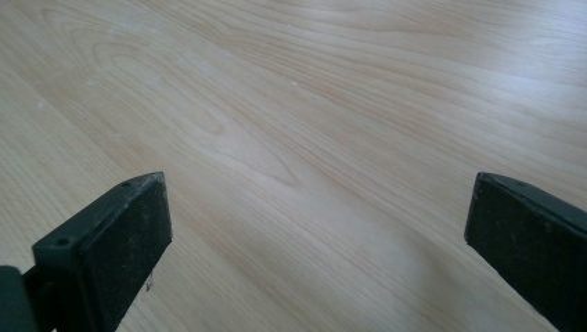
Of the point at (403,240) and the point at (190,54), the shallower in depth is the point at (403,240).
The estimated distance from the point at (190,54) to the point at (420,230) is 162 mm.
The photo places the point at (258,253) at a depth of 113 mm.
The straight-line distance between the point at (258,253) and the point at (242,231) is 11 mm.
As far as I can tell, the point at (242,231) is 119 mm from the camera.
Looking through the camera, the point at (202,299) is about 106 mm away.
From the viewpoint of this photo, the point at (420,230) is 113 mm away.
